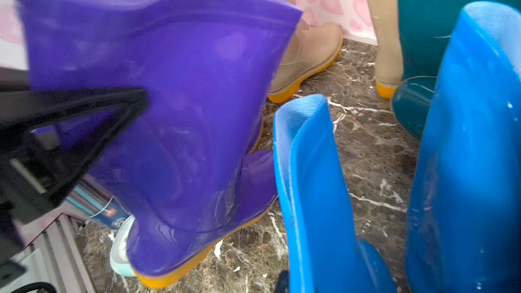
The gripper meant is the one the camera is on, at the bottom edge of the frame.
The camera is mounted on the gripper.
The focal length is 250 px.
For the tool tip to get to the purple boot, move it 64 millimeters to the left, 71 millimeters up and 102 millimeters forward.
